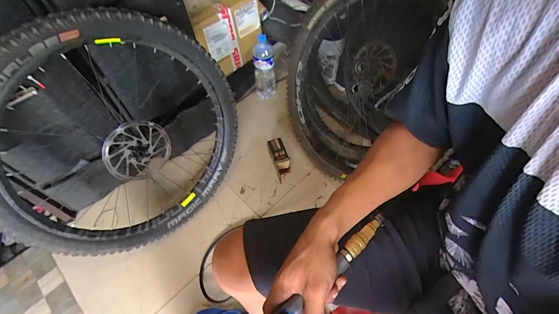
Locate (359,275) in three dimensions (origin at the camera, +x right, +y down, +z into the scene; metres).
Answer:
(0.123, 0.182, 0.453)

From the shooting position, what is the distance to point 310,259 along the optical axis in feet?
1.173

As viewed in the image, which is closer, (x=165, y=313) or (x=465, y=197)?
(x=465, y=197)

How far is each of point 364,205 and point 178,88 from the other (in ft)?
2.505

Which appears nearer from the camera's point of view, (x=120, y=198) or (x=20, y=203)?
(x=20, y=203)

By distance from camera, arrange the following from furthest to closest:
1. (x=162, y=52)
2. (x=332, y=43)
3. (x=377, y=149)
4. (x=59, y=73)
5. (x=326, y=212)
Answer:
(x=332, y=43)
(x=162, y=52)
(x=59, y=73)
(x=377, y=149)
(x=326, y=212)

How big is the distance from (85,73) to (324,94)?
879 millimetres

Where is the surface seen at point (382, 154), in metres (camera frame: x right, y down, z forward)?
(0.147, -0.004, 0.421)

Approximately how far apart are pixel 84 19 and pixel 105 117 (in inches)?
13.02

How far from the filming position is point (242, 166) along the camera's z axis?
1.166 metres

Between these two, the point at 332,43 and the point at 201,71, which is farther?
the point at 332,43

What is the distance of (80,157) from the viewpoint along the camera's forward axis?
967 mm

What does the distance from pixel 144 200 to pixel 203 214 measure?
0.230 meters

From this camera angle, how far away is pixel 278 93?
1427 mm

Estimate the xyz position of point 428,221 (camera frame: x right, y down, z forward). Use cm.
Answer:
(23.3, 10.1, 46.1)

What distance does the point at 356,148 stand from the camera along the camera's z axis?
42.38 inches

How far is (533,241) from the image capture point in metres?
0.239

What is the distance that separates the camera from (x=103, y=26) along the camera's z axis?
66.8 cm

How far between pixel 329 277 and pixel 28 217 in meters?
0.758

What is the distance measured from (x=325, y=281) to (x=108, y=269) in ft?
2.952

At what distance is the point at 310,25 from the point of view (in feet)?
3.447

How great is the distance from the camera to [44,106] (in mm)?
723

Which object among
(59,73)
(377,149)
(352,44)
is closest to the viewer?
(377,149)
